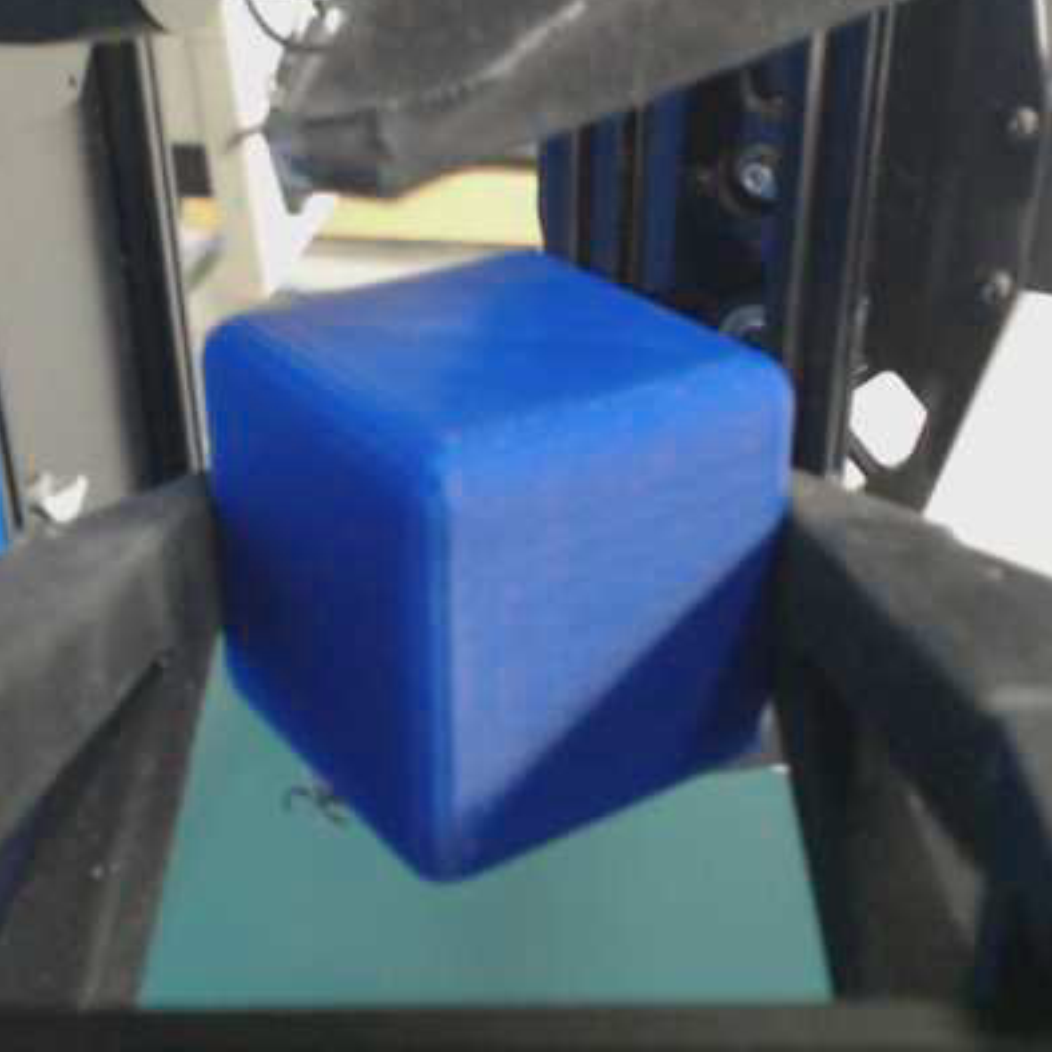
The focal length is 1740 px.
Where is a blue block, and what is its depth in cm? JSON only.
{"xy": [500, 479], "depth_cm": 12.3}
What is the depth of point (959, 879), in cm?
12.0
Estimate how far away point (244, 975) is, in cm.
61.6
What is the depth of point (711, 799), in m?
0.716
